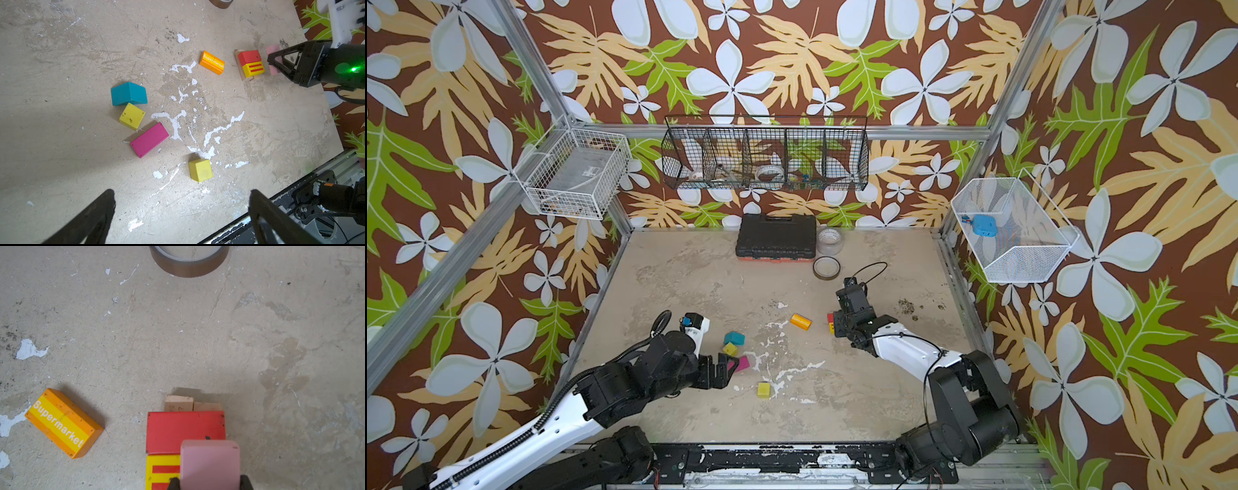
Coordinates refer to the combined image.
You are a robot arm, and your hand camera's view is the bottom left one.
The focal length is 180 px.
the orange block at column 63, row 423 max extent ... 2.3 in.
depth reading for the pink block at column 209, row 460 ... 3.4 in.
